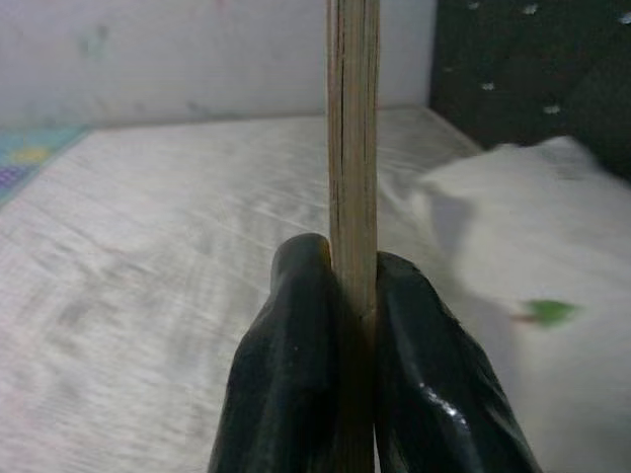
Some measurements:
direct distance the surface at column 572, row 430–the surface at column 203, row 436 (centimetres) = 37.3
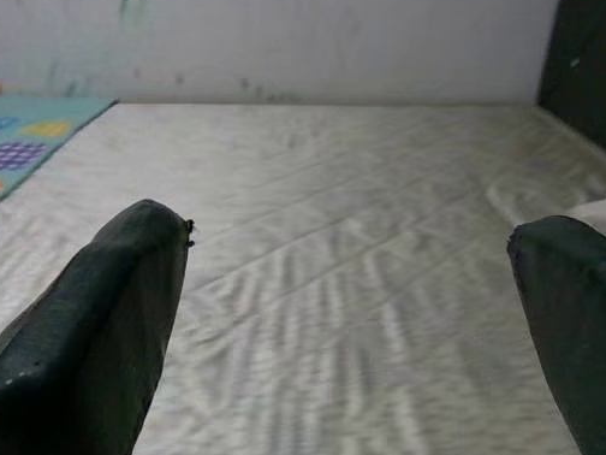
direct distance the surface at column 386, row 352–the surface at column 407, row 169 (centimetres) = 51.5
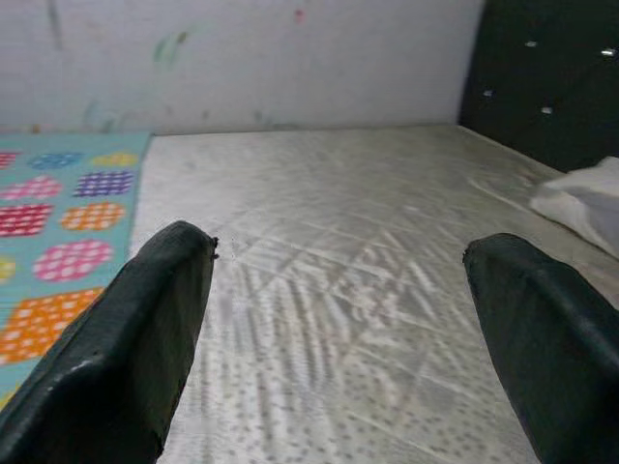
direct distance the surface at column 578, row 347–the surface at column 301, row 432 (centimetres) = 44.7
